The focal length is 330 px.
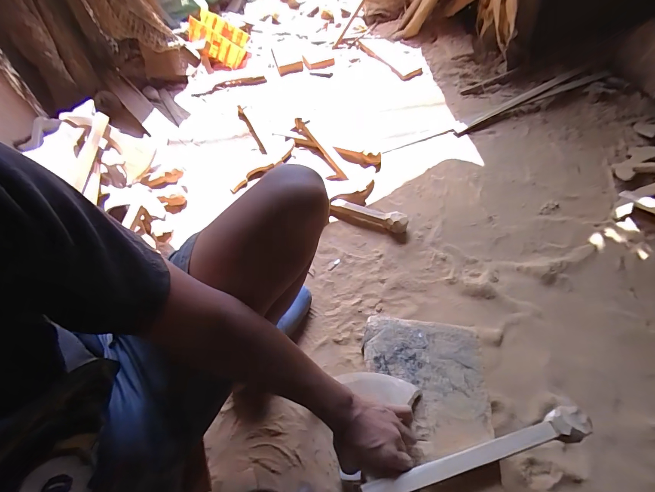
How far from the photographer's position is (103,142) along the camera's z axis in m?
0.824

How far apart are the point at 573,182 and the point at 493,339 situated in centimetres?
57.3

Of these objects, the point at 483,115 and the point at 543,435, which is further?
the point at 483,115

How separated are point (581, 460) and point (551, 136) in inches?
36.28

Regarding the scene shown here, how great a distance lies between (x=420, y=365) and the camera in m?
0.577

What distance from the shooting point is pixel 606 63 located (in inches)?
46.40

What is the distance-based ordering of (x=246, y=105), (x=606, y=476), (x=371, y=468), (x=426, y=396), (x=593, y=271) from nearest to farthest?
(x=371, y=468) < (x=426, y=396) < (x=606, y=476) < (x=593, y=271) < (x=246, y=105)

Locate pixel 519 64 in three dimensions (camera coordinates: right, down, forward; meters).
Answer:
(0.672, -0.635, 1.143)

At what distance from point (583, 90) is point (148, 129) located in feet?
4.906

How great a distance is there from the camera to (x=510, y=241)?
0.872 meters

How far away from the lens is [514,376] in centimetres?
70.5

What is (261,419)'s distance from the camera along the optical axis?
0.670 meters

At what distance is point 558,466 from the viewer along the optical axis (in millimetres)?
624

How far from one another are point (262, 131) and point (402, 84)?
0.529 meters

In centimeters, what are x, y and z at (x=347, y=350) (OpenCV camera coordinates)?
(4.5, 23.9, 74.6)

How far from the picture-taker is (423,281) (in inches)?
32.70

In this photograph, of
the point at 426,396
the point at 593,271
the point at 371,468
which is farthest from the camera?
the point at 593,271

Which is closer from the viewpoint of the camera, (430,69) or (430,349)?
(430,349)

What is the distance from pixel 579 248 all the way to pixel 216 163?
107.5 centimetres

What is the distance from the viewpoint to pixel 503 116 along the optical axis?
1085mm

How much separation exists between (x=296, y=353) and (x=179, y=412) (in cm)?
18.9

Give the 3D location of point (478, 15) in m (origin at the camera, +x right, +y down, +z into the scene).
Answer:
(0.549, -0.839, 1.191)
